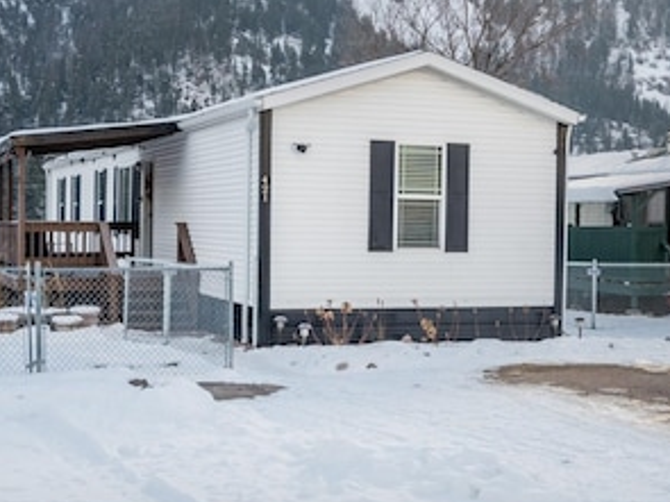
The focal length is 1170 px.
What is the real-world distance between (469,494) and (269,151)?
8719 mm

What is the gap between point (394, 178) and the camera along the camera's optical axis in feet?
52.9

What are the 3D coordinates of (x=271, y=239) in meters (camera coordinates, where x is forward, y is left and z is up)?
(15.52, 0.84, 0.15)

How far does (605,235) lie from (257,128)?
1174cm

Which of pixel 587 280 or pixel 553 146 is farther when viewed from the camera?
pixel 587 280

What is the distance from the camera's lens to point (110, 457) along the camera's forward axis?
8.03m

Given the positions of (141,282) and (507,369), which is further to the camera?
(141,282)

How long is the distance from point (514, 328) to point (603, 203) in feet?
37.1

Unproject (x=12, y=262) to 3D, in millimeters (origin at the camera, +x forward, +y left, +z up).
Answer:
(18739, 5162, -179)

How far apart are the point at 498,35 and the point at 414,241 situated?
66.3 feet

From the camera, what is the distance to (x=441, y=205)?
53.8 ft

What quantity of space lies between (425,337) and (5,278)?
7169mm

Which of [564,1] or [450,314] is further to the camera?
[564,1]

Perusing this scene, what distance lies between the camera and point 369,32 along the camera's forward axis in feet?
123

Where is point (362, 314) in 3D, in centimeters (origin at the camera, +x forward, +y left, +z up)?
(1604, -37, -87)

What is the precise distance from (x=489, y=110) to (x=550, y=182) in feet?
4.90

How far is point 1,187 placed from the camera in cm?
2280

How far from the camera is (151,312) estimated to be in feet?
55.6

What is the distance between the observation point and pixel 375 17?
4064 cm

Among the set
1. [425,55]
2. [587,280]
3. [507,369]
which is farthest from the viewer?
[587,280]

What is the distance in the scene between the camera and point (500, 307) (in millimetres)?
16874

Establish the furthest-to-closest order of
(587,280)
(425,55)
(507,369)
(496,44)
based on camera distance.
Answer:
(496,44)
(587,280)
(425,55)
(507,369)

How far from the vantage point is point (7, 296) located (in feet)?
63.6
